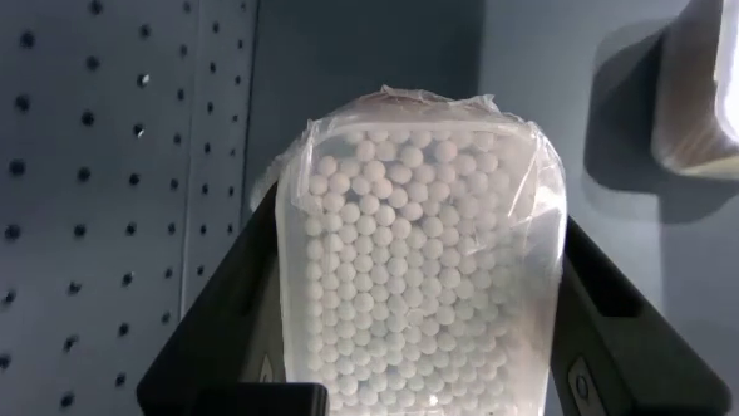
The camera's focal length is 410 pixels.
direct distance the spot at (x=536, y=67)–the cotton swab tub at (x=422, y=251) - 18.3 cm
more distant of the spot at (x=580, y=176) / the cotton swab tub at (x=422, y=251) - the spot at (x=580, y=176)
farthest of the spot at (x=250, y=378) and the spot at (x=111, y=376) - the spot at (x=111, y=376)
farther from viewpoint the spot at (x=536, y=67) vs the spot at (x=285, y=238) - the spot at (x=536, y=67)
